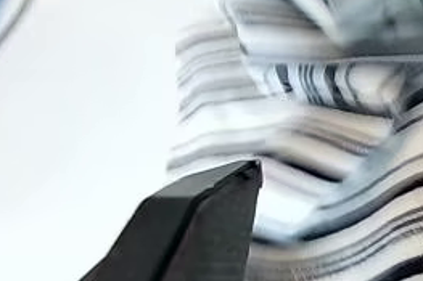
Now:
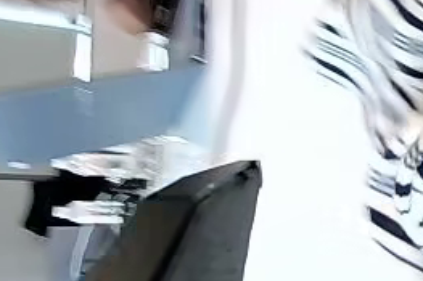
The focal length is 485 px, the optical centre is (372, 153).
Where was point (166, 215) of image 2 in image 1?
on the gripper
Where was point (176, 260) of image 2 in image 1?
on the gripper
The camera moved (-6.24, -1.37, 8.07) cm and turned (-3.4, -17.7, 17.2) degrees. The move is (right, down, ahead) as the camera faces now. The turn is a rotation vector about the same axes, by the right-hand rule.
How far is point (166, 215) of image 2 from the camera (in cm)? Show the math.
Match in image 1: it moves with the camera, so can't triangulate
Depth ~ 7.0 cm
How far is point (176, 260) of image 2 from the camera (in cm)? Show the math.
Match in image 1: it moves with the camera, so can't triangulate
Depth ~ 6.4 cm
